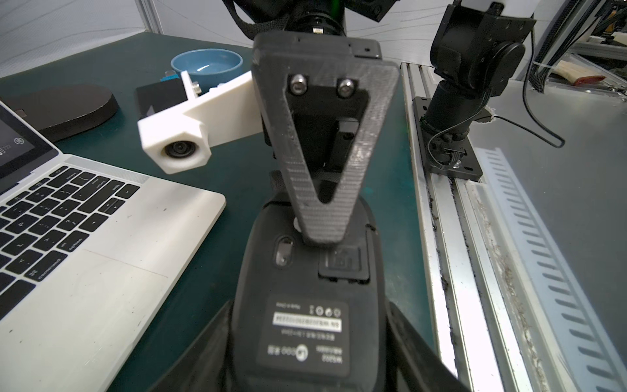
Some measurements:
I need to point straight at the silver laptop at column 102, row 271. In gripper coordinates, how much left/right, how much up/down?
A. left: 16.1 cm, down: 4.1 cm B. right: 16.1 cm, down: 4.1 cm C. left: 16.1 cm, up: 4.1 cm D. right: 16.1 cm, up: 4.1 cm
A.
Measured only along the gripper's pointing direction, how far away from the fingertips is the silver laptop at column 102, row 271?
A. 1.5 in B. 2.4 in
B.
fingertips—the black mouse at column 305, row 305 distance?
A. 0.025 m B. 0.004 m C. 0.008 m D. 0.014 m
A.
